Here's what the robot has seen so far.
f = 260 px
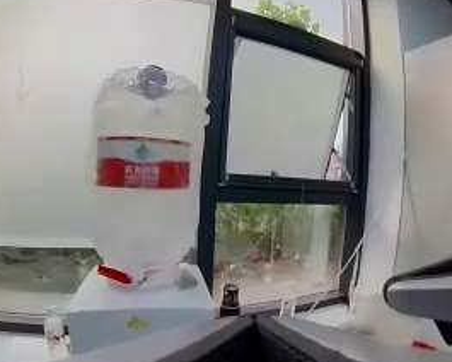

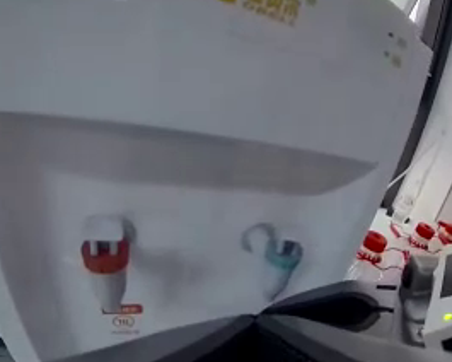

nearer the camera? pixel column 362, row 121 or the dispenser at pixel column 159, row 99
The dispenser at pixel column 159, row 99.
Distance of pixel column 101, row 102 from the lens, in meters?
0.12 m.
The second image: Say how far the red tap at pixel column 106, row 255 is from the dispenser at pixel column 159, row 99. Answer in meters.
0.10 m.
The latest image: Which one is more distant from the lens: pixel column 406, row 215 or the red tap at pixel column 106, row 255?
Pixel column 406, row 215.
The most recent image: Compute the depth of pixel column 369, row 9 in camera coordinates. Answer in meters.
0.12 m.
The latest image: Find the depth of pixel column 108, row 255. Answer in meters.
0.15 m.
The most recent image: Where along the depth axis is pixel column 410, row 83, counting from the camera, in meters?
0.15 m.
